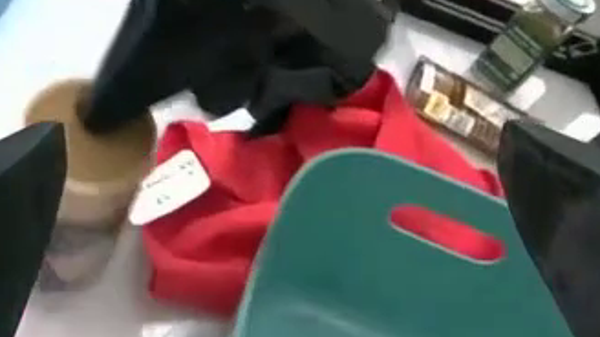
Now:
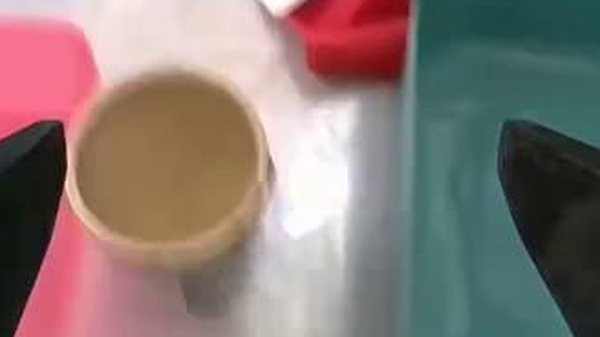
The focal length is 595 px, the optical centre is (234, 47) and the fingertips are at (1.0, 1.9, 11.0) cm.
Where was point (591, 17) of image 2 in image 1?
[400, 300]
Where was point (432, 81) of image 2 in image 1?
[260, 324]
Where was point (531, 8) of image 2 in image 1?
[355, 279]
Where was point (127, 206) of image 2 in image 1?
out of view
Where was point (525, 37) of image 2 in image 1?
[344, 305]
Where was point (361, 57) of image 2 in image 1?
[200, 288]
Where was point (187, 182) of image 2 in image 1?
out of view
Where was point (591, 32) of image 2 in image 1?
[398, 312]
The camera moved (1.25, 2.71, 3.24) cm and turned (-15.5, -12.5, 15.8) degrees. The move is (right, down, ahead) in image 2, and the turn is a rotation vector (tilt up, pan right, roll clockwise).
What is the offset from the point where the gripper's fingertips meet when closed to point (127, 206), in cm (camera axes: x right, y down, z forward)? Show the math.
Match in image 1: out of view, so can't triangulate
Depth by eye ≈ 17.5 cm
Right of the camera = (x − centre x) × depth / focal length = (127 − 234) × 17.5 / 595 = -3.1 cm
Down from the camera = (y − centre y) × depth / focal length = (206 − 47) × 17.5 / 595 = 4.7 cm
From the fingertips = (right, down, depth) − fingertips = (-3.1, 4.7, 17.5) − (1.0, 1.9, 11.0) = (-4.1, 2.8, 6.5) cm
Would the fingertips close on that exact spot? no
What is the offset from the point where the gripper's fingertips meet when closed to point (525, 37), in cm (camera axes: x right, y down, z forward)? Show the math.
Match in image 1: (344, 305)
Lens distortion: small
Without the rotation = (344, 305) rotated by (15.5, 12.5, -15.8) degrees = (519, 87)
Parallax in y = 87 − 37 = 50 px
Pixels from centre = 87 − 47 = 40 px
Depth = (focal length × move down − pixels from centre × move ahead) / parallax = (595 × 2.71 − 40 × 3.24) / 50 = (1612.45 − 129.6) / 50 = 1482.85 / 50 = 29.7 cm
Right of the camera = (x − centre x) × depth / focal length = (525 − 234) × 29.7 / 595 = 14.5 cm
Down from the camera = (y − centre y) × depth / focal length = (37 − 47) × 29.7 / 595 = -0.5 cm
From the fingertips = (right, down, depth) − fingertips = (14.5, -0.5, 29.7) − (1.0, 1.9, 11.0) = (13.5, -2.4, 18.7) cm
Would the fingertips close on that exact spot? no
